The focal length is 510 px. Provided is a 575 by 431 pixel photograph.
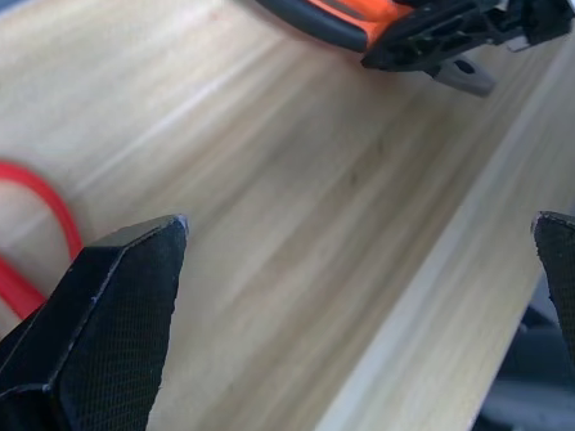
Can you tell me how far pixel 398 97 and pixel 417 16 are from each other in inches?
2.35

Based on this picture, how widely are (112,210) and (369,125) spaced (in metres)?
0.142

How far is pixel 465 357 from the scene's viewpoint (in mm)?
236

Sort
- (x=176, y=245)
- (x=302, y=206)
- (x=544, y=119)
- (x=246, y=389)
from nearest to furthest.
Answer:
(x=176, y=245) < (x=246, y=389) < (x=302, y=206) < (x=544, y=119)

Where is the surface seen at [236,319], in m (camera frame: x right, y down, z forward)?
(-0.022, 0.044, 0.218)

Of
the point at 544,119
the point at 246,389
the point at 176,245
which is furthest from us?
the point at 544,119

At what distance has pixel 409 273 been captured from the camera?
0.813ft

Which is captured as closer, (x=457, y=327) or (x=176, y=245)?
(x=176, y=245)

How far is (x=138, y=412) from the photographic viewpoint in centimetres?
7.9

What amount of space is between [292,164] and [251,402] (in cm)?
11.4

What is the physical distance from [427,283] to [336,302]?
49 millimetres

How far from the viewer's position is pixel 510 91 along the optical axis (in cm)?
32.1

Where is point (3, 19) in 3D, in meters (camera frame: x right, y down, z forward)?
(-0.145, -0.100, 0.257)

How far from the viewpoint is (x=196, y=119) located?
0.257 m

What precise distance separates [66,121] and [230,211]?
0.289ft

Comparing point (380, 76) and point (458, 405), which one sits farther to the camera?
point (380, 76)

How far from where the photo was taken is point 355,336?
22.8 centimetres

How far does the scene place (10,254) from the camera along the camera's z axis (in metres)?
0.208

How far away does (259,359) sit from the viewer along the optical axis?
0.701 feet

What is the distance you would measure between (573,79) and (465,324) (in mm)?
217

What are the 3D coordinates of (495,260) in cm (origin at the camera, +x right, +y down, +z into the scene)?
(11.0, 2.4, 26.3)

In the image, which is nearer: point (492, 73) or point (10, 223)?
point (10, 223)

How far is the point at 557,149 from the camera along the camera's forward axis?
31.0 centimetres
